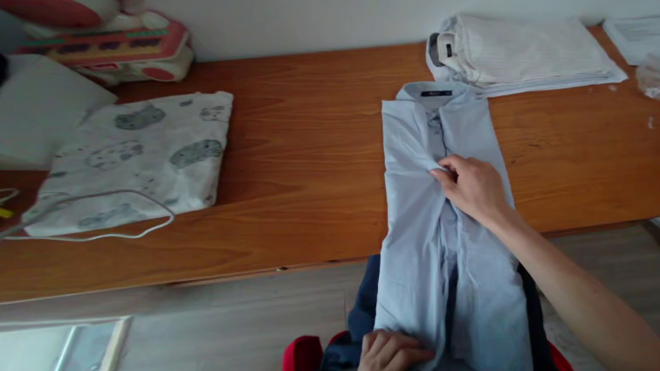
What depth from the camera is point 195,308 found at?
105.7 centimetres

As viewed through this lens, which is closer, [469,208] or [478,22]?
[469,208]

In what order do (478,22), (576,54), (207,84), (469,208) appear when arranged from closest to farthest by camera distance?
(469,208), (576,54), (478,22), (207,84)

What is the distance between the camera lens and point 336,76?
22.73 inches

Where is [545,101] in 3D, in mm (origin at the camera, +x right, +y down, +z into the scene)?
(407, -217, 412)

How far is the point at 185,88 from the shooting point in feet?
2.240

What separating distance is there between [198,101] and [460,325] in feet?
2.277

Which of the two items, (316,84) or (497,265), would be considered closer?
(497,265)

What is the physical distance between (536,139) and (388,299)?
419 mm

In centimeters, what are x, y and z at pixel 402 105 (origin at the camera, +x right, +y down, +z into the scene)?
(12.9, -19.3, 46.8)

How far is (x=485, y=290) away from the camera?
360 millimetres

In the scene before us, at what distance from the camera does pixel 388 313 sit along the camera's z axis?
41.2 centimetres

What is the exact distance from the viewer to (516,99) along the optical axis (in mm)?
430

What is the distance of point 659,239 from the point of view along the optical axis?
0.603 meters

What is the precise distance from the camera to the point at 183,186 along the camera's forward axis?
520mm

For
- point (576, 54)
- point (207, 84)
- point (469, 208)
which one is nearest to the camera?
point (469, 208)

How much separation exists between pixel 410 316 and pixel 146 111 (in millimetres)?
674

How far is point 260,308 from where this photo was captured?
100.9 cm

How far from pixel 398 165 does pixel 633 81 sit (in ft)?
1.732

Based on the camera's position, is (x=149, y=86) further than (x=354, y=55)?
Yes

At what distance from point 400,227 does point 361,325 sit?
24.9cm

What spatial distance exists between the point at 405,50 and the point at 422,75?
10.7 centimetres

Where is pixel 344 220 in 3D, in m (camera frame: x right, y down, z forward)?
(0.027, 0.071, 0.437)
